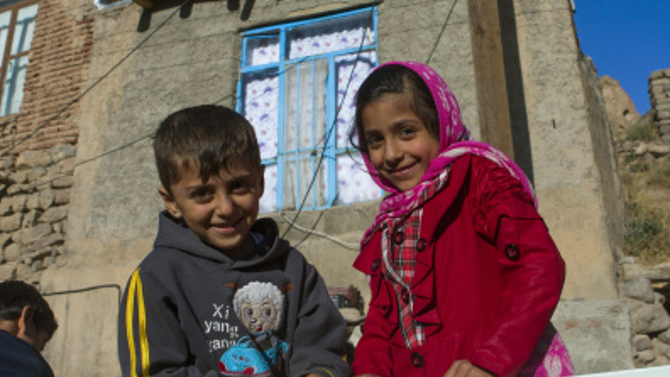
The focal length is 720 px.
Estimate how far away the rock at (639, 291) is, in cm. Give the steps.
Edges: (622, 293), (655, 293)
Real size ≈ 25.0 cm
Apparent size = 655 − 622 = 33 px
Depth = focal length × real size / apparent size = 720 × 25.0 / 33 = 545.5 cm
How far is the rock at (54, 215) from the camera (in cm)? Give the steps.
Edges: (39, 219), (66, 214)
Real size ≈ 29.9 cm
Apparent size = √((66 − 39)² + (219 − 214)²) = 27 px
Depth = focal length × real size / apparent size = 720 × 29.9 / 27 = 797.3 cm
